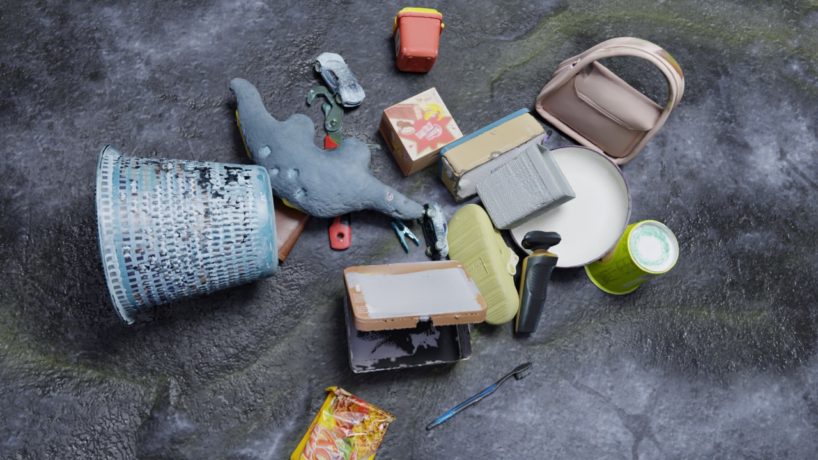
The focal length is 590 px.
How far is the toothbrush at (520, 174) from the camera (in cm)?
97.7
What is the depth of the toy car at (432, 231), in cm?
91.5
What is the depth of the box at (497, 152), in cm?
93.0
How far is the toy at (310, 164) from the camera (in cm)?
87.0
